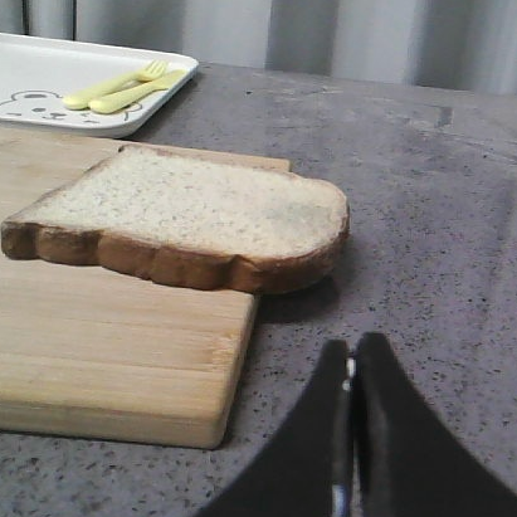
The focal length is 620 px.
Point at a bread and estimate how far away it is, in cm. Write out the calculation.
Location: (159, 215)
Edges: (43, 196), (341, 247)
Span in the image = sqrt((341 - 43)^2 + (247 - 196)^2) = 302 px
Physical span ≈ 13.9 cm
Distance = focal length * physical span / span in the image = 620 * 13.9 / 302 = 28.5 cm
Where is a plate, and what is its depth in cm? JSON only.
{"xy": [14, 78], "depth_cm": 56.4}
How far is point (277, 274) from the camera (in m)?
0.261
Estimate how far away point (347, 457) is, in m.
0.077
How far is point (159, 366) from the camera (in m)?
0.217
